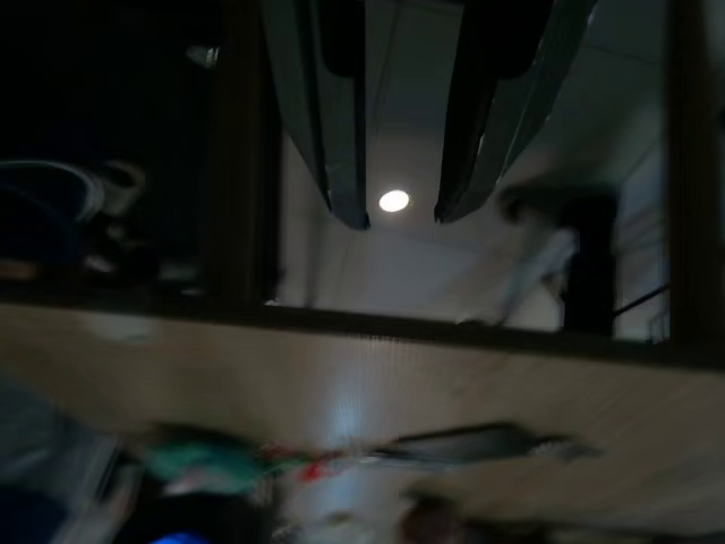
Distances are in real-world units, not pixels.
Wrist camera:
1. What is the Euclidean distance between point (449, 373) and point (325, 154)? Tell me briefly.
Going straight from point (449, 373) to point (325, 154) covers 0.207 metres.
2. what is distance of point (249, 448) to the camera
Use a full sentence.
From where the picture was taken, point (249, 448) is about 0.414 metres away.
3. Of the two, point (279, 73) and point (482, 455), which one is farther back? Use a full sentence.
Of point (279, 73) and point (482, 455), the one with the larger depth is point (482, 455).
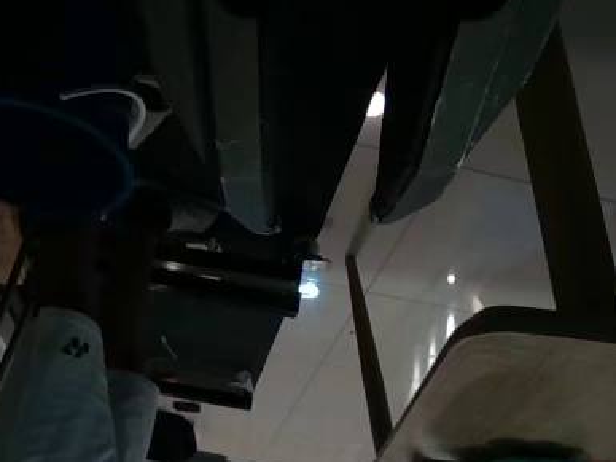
4. What is the Euclidean distance between point (597, 443) and point (70, 99)? Tell me briefly.
Going straight from point (597, 443) to point (70, 99) covers 0.778 metres.
5. what is distance of point (577, 381) to the camera
Use a full sentence.
From where the picture was taken, point (577, 381) is about 0.383 metres away.
6. Of the two, point (436, 384) and point (61, 252), which one is farther back? Use a full sentence.
Of point (436, 384) and point (61, 252), the one with the larger depth is point (61, 252).
